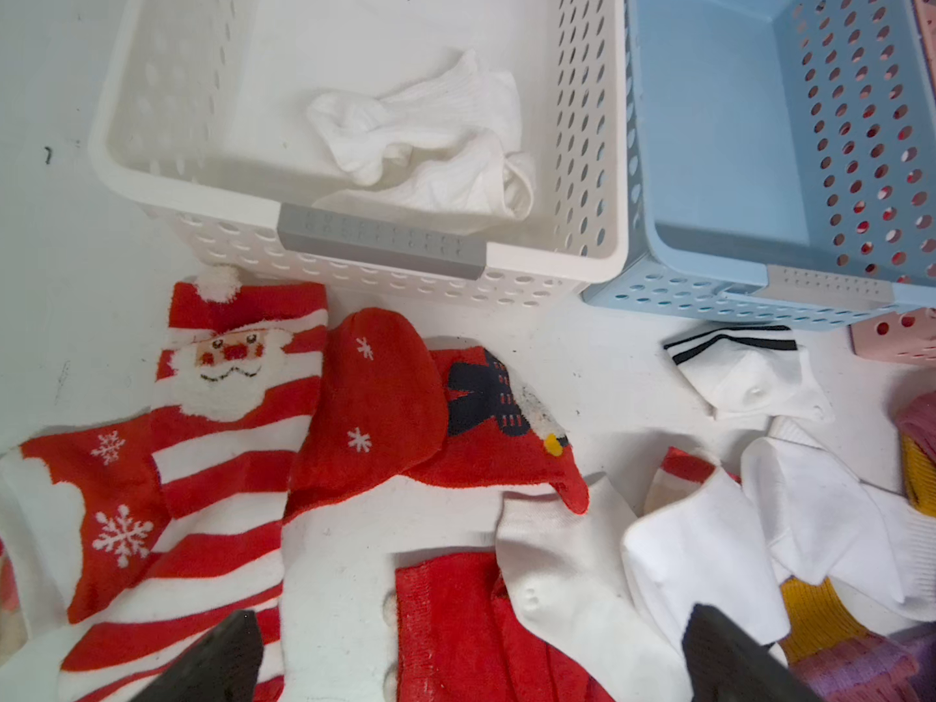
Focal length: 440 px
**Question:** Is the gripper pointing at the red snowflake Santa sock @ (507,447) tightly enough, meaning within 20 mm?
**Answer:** no

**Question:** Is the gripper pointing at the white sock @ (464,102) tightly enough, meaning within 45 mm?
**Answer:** no

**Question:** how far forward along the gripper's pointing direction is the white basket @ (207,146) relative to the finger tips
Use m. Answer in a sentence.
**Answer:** The along-axis distance from the fingertips to the white basket @ (207,146) works out to 0.195 m.

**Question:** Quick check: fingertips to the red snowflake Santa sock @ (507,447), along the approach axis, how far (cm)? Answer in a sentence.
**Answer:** In the gripper's forward direction, the gap from the tips to the red snowflake Santa sock @ (507,447) measures 11.3 cm.

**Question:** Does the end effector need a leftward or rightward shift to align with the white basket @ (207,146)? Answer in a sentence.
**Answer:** In the photo, the white basket @ (207,146) is found to the left of the gripper.

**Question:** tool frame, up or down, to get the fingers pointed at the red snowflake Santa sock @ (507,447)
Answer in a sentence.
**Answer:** In the gripper frame, pointing straight at the red snowflake Santa sock @ (507,447) requires the gripper to move down.

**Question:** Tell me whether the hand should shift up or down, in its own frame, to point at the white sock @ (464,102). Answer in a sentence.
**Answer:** For pointing at the white sock @ (464,102), the required vertical shift in gripper coordinates is up.

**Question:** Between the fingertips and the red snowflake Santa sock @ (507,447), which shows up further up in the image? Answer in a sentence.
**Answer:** In the image, the red snowflake Santa sock @ (507,447) appears further up.

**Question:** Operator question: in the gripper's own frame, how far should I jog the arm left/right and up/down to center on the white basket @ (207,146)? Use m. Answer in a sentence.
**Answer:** The sideways and vertical offset from the gripper's axis to the white basket @ (207,146) is 0.140 m to the left and 0.088 m up.

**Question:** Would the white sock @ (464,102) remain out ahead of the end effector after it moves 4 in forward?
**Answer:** yes

